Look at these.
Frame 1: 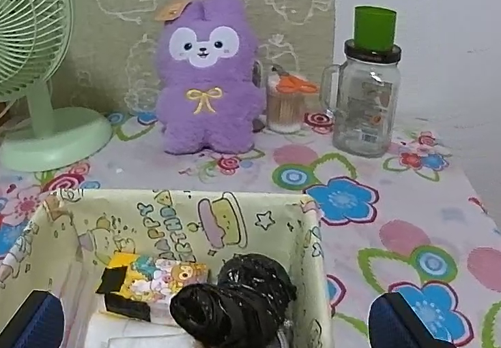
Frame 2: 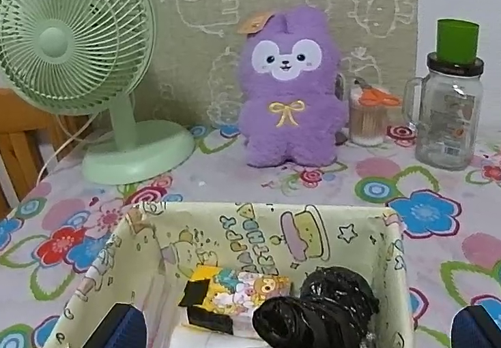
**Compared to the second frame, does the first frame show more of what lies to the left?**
No

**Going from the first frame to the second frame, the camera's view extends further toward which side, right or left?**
Left

